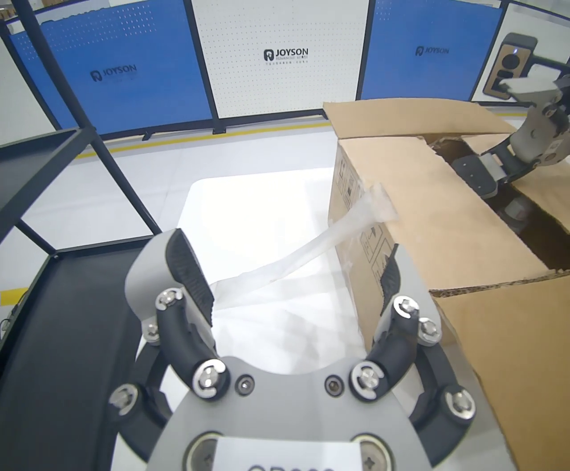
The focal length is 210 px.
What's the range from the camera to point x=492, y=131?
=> Close to 29.5 cm.
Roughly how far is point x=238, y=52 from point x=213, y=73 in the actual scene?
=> Roughly 28.8 cm in a straight line.
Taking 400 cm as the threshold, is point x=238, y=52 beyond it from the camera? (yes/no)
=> No
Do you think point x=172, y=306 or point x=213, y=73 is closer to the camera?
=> Point x=172, y=306 is closest.
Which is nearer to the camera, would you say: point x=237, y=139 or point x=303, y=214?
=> Point x=303, y=214, I think.
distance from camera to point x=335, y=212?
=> Roughly 34.9 cm.
